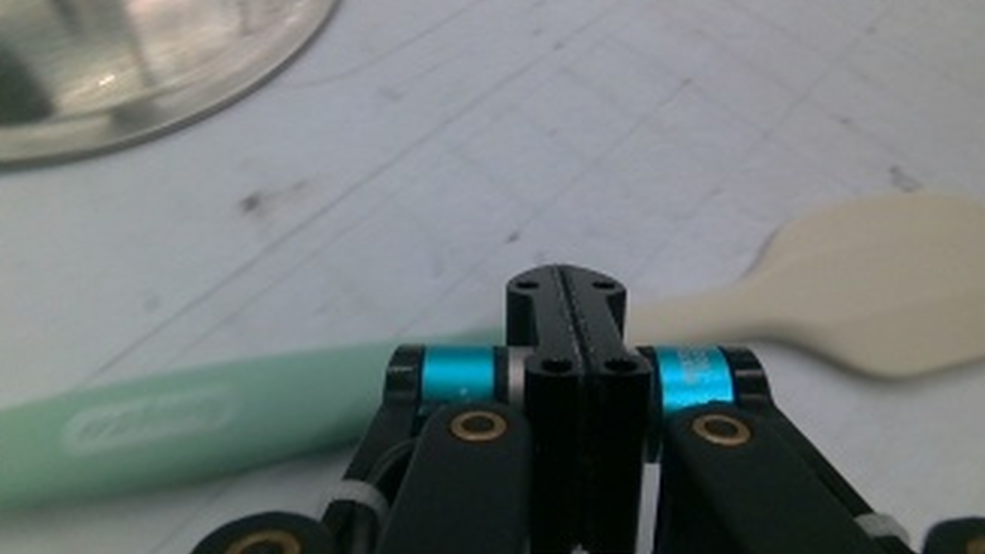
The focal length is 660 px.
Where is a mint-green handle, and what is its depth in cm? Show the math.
Pixel: (185, 426)
Edge pixels: (140, 381), (158, 482)
Apparent span = √((158 − 140)² + (482 − 381)²) = 103 px
Real span ≈ 1.7 cm
Depth = focal length × real span / apparent span = 660 × 1.7 / 103 = 10.9 cm
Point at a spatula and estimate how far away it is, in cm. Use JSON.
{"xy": [899, 284], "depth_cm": 13.7}
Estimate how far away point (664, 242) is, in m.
0.137
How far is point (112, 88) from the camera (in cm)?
14.0
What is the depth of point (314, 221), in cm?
13.1
